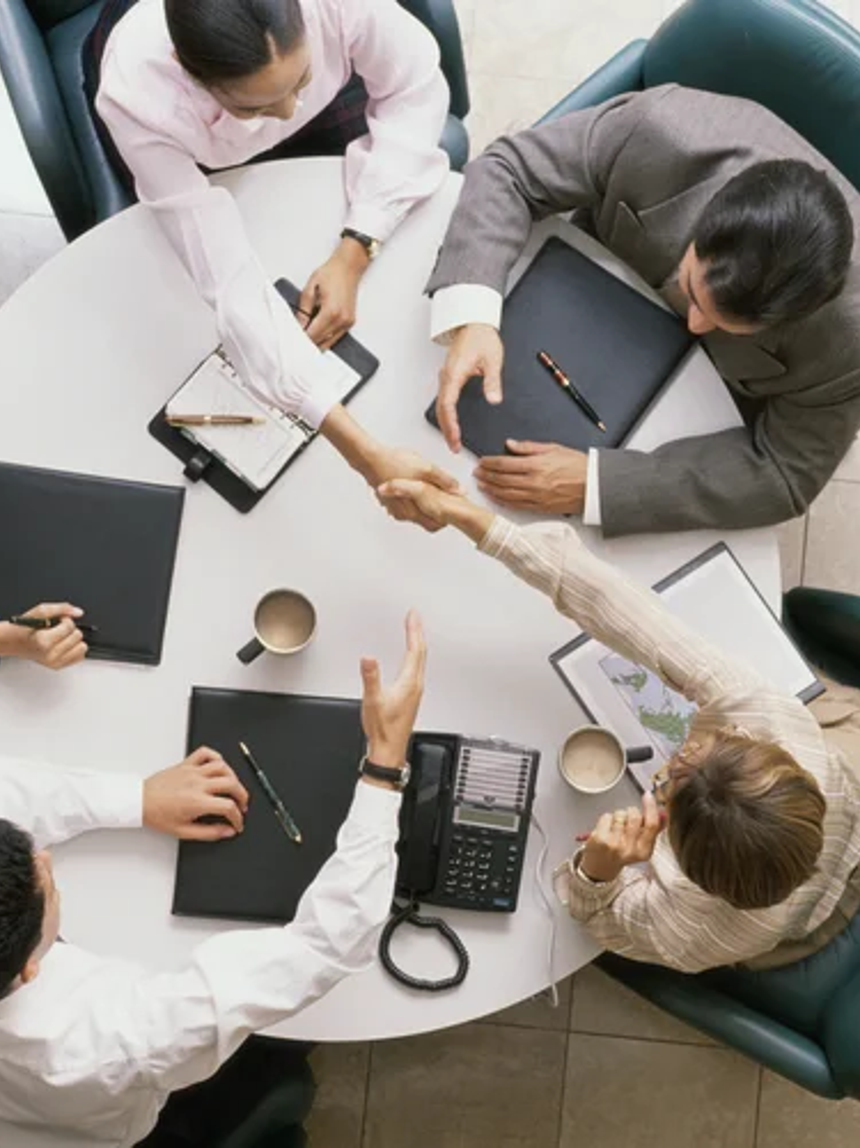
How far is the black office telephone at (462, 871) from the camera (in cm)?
195.7
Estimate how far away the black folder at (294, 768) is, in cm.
198.3
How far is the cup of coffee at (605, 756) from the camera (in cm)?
197.6
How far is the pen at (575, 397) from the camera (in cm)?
207.2
